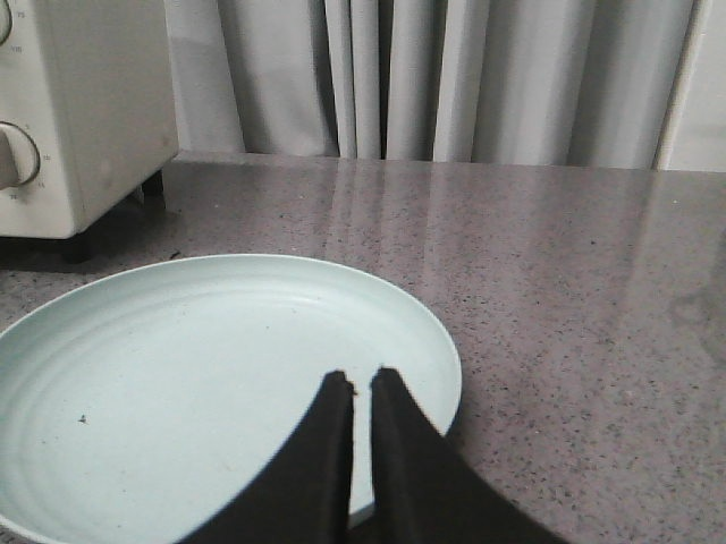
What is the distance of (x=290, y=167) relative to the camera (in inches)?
23.73

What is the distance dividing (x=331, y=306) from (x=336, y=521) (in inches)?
9.79

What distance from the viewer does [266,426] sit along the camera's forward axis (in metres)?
0.227

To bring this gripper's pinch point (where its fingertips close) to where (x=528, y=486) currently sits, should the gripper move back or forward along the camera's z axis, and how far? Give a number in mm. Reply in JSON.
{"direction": "forward", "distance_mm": 95}

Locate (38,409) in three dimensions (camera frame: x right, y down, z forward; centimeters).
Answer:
(-13.4, 6.1, 22.9)

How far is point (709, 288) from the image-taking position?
14.77 inches

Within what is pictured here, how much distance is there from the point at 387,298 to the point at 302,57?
16.96 inches

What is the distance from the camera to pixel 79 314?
277 mm

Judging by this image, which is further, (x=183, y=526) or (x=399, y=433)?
(x=183, y=526)

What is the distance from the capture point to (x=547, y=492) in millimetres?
210

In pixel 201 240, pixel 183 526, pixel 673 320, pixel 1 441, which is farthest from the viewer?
pixel 201 240

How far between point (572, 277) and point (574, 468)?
183 millimetres

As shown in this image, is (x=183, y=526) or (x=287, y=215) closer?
(x=183, y=526)

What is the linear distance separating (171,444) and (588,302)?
0.837 feet

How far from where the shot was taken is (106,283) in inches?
11.39

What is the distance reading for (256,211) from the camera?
47.5cm

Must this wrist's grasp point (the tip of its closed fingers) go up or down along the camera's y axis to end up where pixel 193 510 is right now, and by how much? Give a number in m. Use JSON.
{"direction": "down", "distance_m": 0.052}

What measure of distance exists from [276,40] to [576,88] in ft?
1.156

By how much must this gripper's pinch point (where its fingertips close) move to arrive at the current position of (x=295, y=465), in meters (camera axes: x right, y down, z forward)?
(-0.011, -0.003, -0.039)

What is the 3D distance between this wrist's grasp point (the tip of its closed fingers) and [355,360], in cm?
15.6

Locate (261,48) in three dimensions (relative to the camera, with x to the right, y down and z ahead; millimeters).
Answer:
(-122, -244, 643)

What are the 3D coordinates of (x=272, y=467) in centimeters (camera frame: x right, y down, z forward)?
(-1.3, 2.9, 7.8)

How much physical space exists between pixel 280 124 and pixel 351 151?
3.70 inches

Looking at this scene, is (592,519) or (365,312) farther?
(365,312)

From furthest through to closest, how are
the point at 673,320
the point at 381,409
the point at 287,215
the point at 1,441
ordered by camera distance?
the point at 287,215 > the point at 673,320 > the point at 1,441 > the point at 381,409

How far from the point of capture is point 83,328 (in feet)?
0.906

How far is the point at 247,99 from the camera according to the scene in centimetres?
66.9
